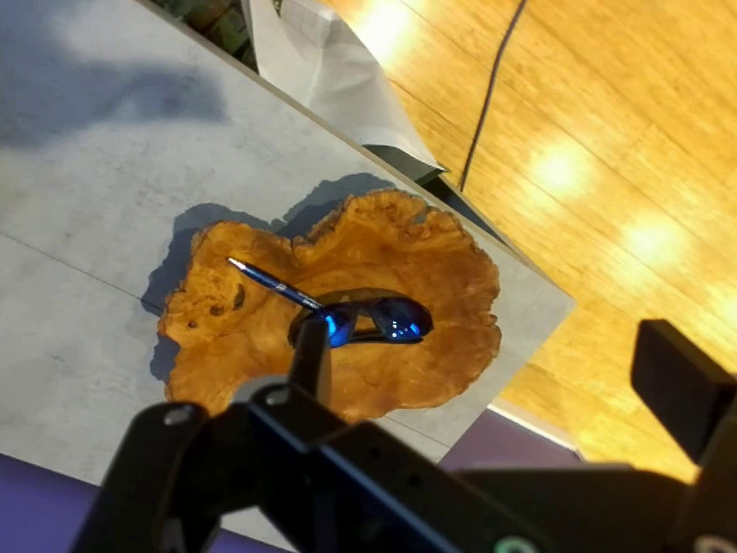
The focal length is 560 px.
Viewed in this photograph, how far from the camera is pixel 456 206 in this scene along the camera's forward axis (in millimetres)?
881

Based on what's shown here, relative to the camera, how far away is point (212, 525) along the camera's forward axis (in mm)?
115

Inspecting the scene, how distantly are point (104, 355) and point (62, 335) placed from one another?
4.0 cm

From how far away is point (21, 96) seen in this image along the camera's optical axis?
0.433 meters

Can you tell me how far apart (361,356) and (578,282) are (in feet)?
4.226

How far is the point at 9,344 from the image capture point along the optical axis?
0.515 m

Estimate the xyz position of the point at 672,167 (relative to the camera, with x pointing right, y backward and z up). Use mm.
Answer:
(839, -1545, 300)

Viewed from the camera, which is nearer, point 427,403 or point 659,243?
point 427,403

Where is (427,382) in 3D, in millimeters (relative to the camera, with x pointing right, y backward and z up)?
(61, -574, -109)

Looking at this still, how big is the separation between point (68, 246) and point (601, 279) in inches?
60.59

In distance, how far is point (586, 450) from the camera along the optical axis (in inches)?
79.09

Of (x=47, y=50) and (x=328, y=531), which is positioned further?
(x=47, y=50)

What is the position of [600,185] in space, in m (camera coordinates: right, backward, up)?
(0.636, -1.536, 0.249)

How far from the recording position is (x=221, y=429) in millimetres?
113

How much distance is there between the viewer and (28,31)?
1.369ft

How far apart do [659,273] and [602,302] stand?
0.192 meters

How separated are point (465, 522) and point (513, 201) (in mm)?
1512

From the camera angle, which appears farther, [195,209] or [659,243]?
[659,243]

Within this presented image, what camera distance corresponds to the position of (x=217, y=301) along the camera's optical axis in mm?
490

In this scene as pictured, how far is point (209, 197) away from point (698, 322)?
1832 millimetres

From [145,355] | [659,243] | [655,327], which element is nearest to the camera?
[655,327]

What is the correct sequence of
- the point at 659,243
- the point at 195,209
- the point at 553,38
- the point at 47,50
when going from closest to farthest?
the point at 47,50, the point at 195,209, the point at 553,38, the point at 659,243

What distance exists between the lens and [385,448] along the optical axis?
92mm
